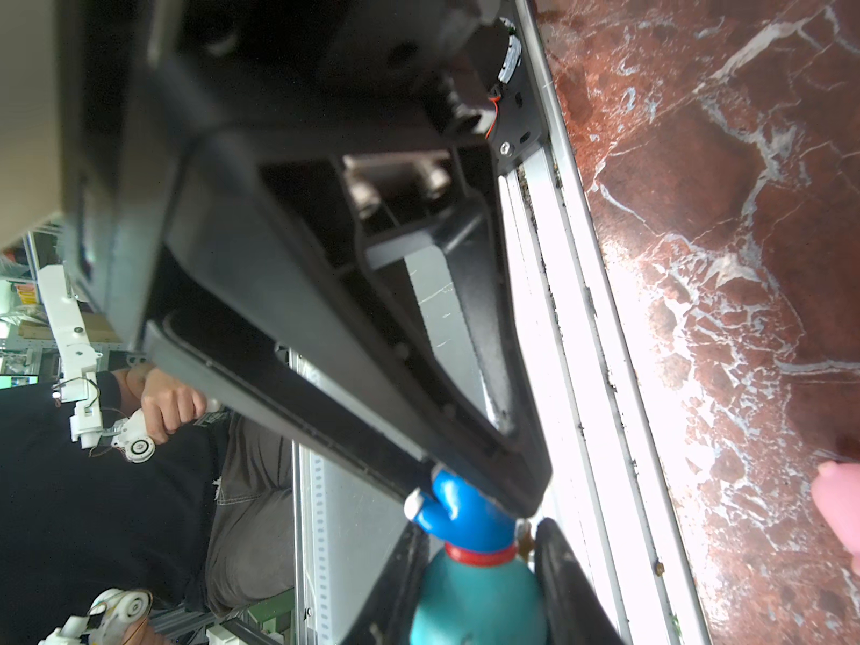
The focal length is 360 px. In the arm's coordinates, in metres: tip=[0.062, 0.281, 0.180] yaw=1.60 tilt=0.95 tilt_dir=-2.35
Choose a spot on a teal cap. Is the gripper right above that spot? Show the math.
Teal cap: at (477, 597)
Going straight down, the gripper lands at: (675, 450)
Error right in the picture ≈ 0.015 m, after correcting for the viewing angle (in raw pixels, the point is left of the landing spot)
Error up in the picture ≈ -0.004 m
Picture right, in the arm's axes = (cos(yaw), sin(yaw)) = (cos(1.60), sin(1.60)) = (-0.029, 1.000)
Picture up, in the arm's axes = (-sin(yaw), cos(yaw)) = (-1.000, -0.029)
Move = error right × picture right + error up × picture up = 0.015 × (-0.029, 1.000) + (-0.004) × (-1.000, -0.029) = (0.004, 0.015) m
Target = tip + move = (0.062, 0.281) + (0.004, 0.015) = (0.066, 0.296) m
Length of the move = √(0.004² + 0.015²) = 0.016 m
Lined up (within 0.02 m)? 0.016 < 0.02, so yes
